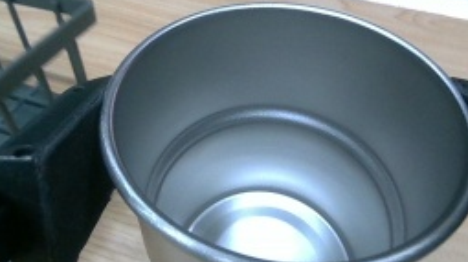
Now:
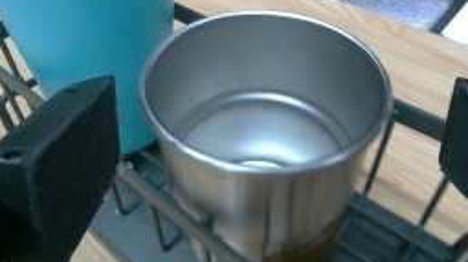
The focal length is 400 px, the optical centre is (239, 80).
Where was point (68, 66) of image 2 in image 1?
out of view
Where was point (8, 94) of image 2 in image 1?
out of view
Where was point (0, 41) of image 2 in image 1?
out of view
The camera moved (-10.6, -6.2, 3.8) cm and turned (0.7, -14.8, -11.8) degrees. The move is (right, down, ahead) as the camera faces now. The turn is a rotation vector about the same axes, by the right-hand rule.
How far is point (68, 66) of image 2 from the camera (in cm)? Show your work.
Match in image 1: out of view, so can't triangulate
Depth by eye ≈ 15.8 cm
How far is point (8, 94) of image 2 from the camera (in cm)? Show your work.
Match in image 1: out of view, so can't triangulate
Depth by eye ≈ 21.1 cm
